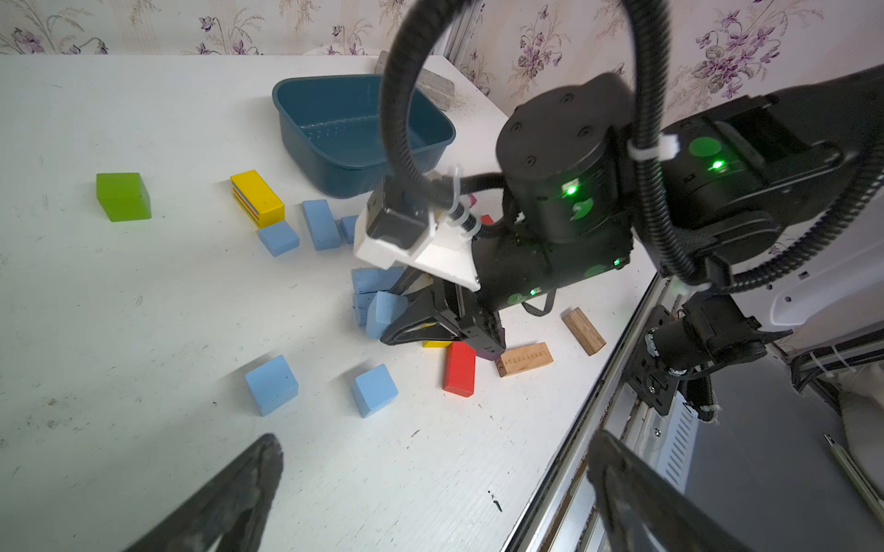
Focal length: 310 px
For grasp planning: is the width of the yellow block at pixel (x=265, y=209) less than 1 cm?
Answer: No.
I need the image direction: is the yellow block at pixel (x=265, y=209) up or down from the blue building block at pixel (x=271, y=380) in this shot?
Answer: Up.
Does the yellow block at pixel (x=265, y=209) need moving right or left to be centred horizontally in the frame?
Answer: Right.
